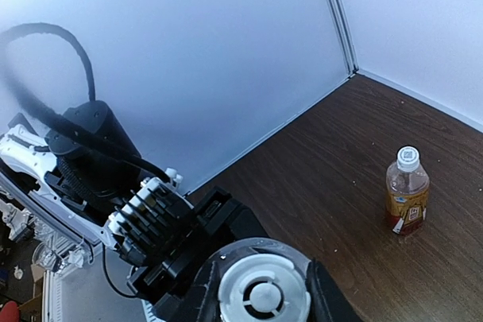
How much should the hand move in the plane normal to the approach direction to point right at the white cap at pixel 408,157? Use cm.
Right: 19.1cm, down: 6.7cm
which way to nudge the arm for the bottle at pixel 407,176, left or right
Right
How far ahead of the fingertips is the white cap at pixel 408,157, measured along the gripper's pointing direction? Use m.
0.208m
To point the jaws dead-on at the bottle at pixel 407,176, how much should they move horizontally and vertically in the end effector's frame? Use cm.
Right: 19.7cm, down: 9.6cm
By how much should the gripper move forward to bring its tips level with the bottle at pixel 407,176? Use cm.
20.7cm
